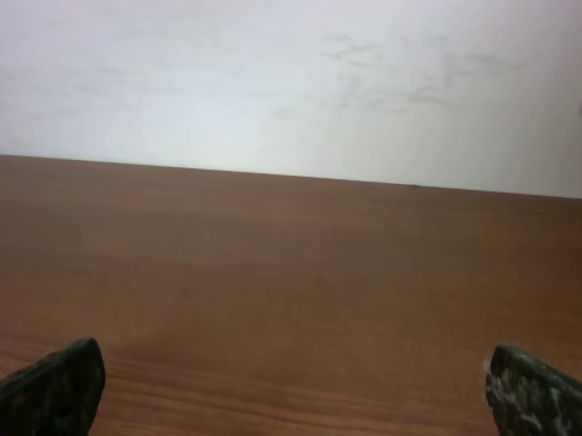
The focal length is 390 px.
Point [417, 394] lies at roughly 11.3 inches from the camera.
Between point [525, 279] and point [68, 27], the one lying at greater depth is point [68, 27].
As for point [340, 414] and point [267, 96], the farther away is point [267, 96].
Point [106, 89] is at a depth of 23.9 inches.
The z-distance from the camera to point [495, 161] is 23.3 inches.
A straight line from point [267, 96] to point [340, 414] would be 17.7 inches long.
The direct distance between point [525, 279] and point [417, 394] works out to 8.3 inches.
